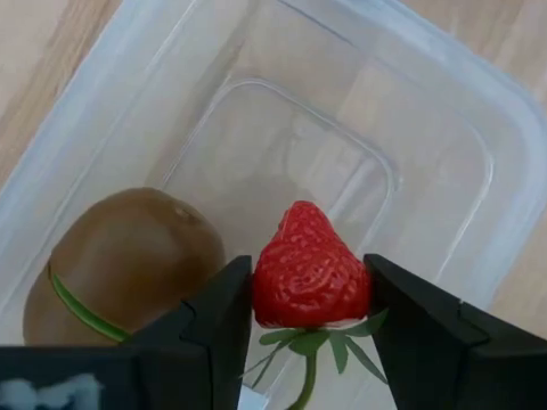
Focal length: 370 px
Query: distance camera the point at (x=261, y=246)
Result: About 147 millimetres from the camera.
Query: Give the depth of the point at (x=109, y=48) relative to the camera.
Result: 143 millimetres.
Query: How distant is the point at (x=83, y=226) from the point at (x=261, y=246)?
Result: About 64 millimetres, straight-line.
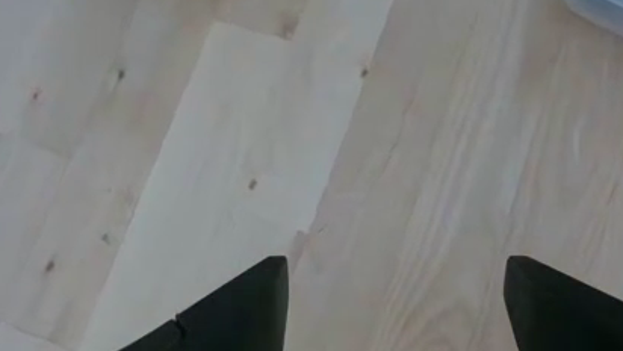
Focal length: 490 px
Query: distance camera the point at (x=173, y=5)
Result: About 292 millimetres from the camera.
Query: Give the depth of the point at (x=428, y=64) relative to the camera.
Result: 260 millimetres.
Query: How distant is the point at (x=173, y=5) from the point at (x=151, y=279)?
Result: About 155 millimetres, straight-line.
